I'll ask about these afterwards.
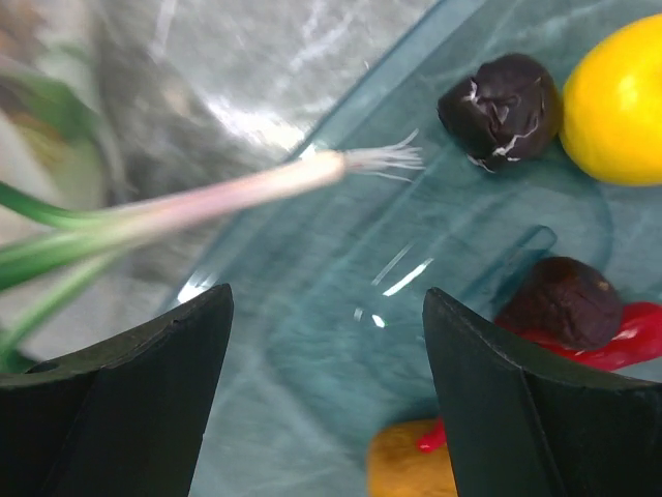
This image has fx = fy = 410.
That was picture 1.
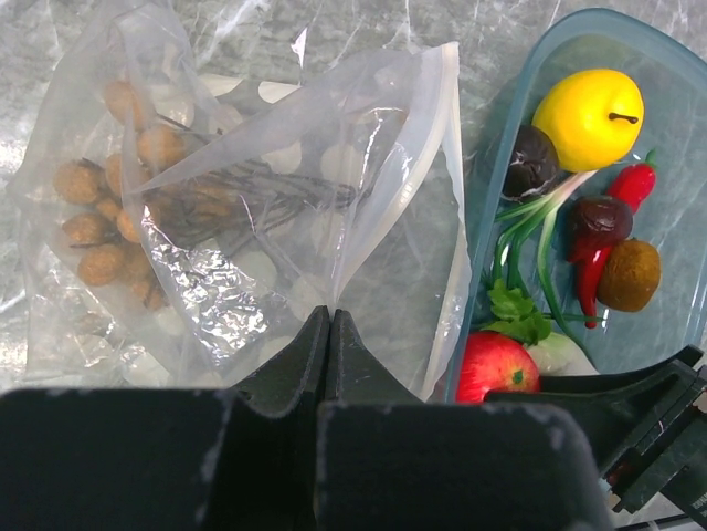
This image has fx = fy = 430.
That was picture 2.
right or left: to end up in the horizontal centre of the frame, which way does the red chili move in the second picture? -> left
